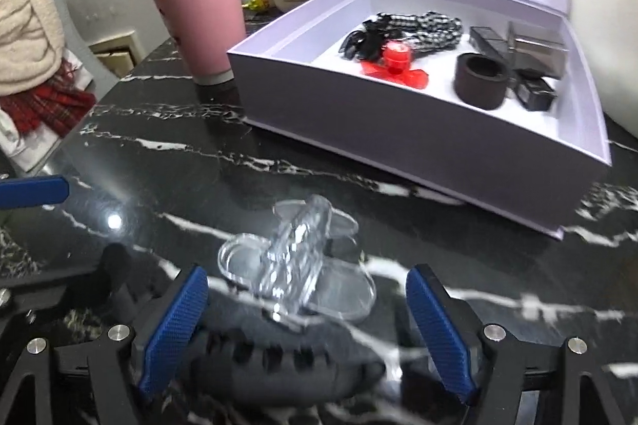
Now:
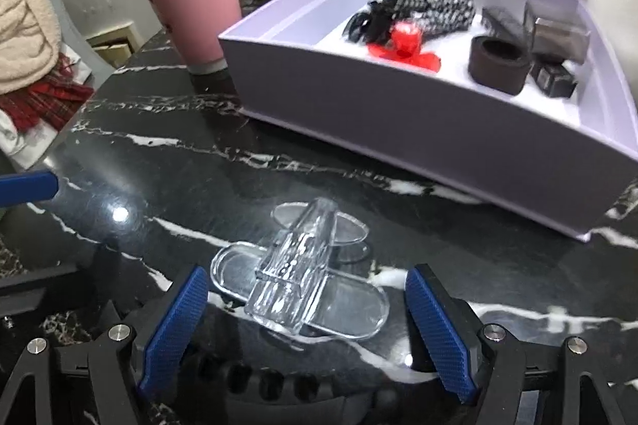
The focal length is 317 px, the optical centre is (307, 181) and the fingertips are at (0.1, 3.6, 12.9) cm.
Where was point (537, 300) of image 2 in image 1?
[511, 289]
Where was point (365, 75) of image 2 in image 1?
[359, 90]
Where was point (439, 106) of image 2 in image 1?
[425, 118]
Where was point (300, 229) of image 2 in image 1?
[298, 224]
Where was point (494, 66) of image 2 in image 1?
[476, 82]
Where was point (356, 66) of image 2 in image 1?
[350, 81]
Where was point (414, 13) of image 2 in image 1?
[405, 33]
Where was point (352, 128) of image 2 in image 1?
[345, 137]
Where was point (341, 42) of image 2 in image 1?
[337, 58]
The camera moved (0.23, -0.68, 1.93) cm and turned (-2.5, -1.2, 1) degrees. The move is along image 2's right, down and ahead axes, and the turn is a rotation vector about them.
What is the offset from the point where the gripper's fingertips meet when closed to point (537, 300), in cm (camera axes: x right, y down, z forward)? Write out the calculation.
In image 1: (511, 289)
Lens distortion: too large to triangulate
Estimated depth ≈ 10.3 cm
Right of the camera ≈ 9.9 cm
Down from the camera ≈ 5.2 cm
From the fingertips = (right, down, depth) - fingertips = (9.9, 5.2, 10.3) - (0.1, 3.6, 12.9) = (9.8, 1.6, -2.6) cm
Is that point where the fingertips would close? no
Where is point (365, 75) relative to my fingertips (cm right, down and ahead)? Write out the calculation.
In image 1: (359, 90)
Lens distortion: small
Corrected for the turn = (359, 90) rotated by (2.5, 1.2, -1) degrees = (365, 73)
Disparity in y = 73 - 75 = -2 px, too small to triangulate
Estimated depth ≈ 12.9 cm
Right of the camera ≈ 2.5 cm
Down from the camera ≈ -4.5 cm
From the fingertips = (right, down, depth) - fingertips = (2.5, -4.5, 12.9) - (0.1, 3.6, 12.9) = (2.4, -8.1, 0.0) cm
Is that point where the fingertips would close? no
